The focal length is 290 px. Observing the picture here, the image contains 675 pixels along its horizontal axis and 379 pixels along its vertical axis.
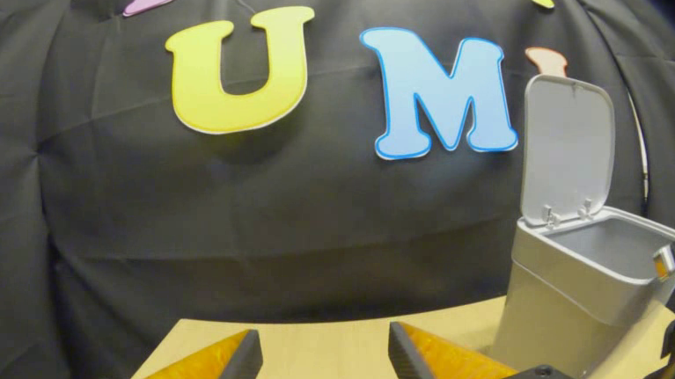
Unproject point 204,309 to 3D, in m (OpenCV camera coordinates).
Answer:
(-0.312, 0.322, 0.559)

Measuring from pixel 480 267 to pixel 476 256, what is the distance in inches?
1.49

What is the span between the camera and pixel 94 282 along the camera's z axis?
0.54m

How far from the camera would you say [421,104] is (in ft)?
1.77

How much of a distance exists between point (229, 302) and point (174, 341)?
0.576 ft

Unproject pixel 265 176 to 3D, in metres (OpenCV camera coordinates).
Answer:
(-0.140, -0.030, 0.534)

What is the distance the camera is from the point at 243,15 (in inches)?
19.82

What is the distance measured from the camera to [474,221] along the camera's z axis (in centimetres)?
56.5

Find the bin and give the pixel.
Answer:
(574, 306)

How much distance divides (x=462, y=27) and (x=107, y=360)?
5.232 feet

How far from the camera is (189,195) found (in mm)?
529

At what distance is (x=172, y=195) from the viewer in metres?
0.53

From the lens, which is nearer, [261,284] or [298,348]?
[298,348]

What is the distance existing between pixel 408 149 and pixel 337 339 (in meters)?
0.46

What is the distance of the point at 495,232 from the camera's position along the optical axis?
22.52 inches

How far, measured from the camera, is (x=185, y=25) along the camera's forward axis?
48.7cm
